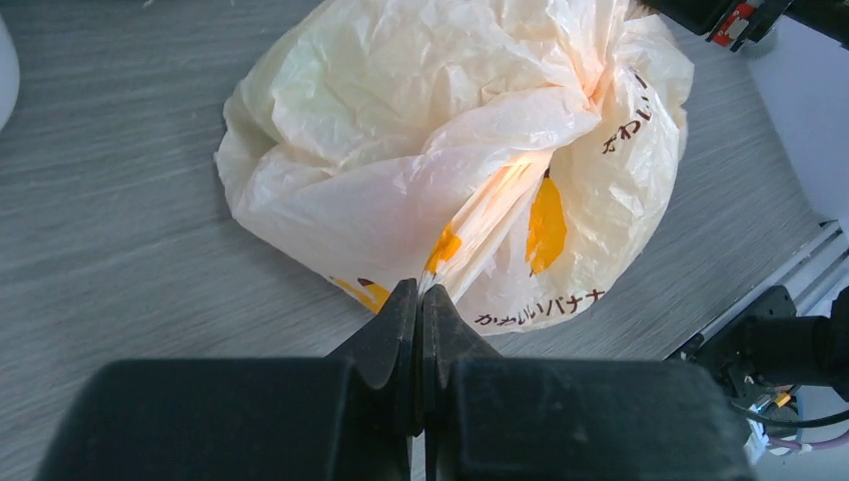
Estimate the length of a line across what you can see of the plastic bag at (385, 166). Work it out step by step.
True span ≈ 24.1 cm
Opposite edges: (218, 166), (676, 166)
Span in the image = 676 − 218 = 458 px
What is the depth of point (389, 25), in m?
0.192
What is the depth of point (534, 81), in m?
0.186
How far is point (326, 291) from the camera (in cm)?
26.5
